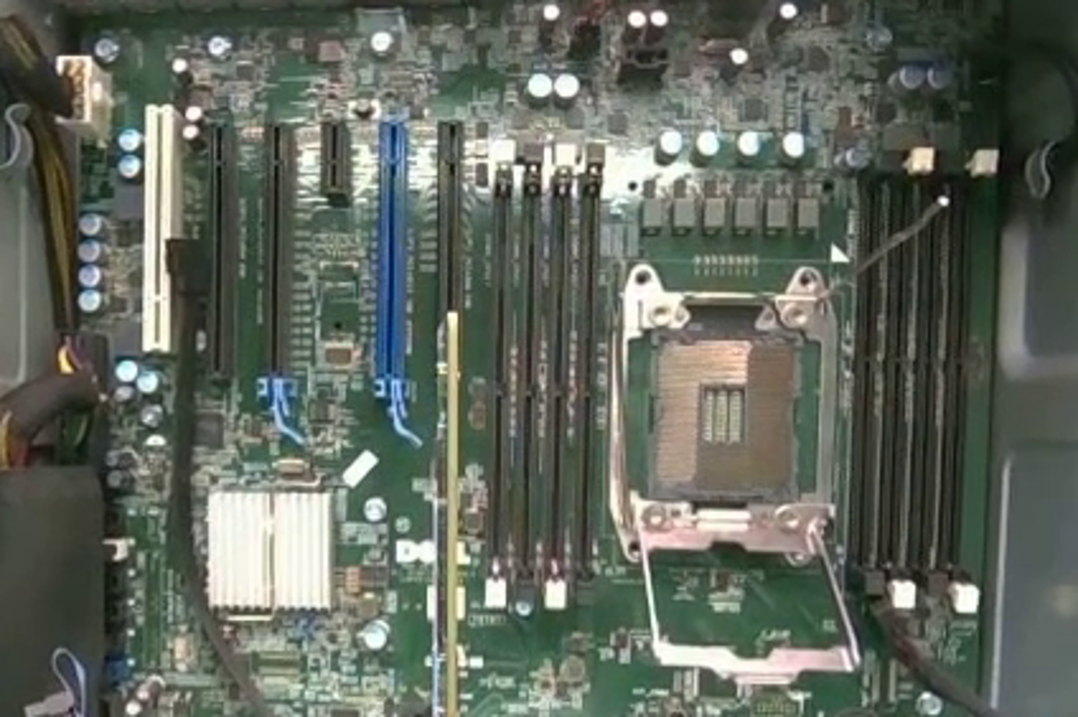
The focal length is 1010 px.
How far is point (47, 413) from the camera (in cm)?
30.2
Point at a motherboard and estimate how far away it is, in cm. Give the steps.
Pixel: (680, 222)
Edges: (114, 362), (988, 380)
Apparent size = √((988 - 114)² + (380 - 362)²) = 874 px
True size ≈ 30.5 cm
Depth = focal length · true size / apparent size = 1010 · 30.5 / 874 = 35.2 cm
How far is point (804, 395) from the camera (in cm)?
34.5
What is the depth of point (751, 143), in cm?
33.9
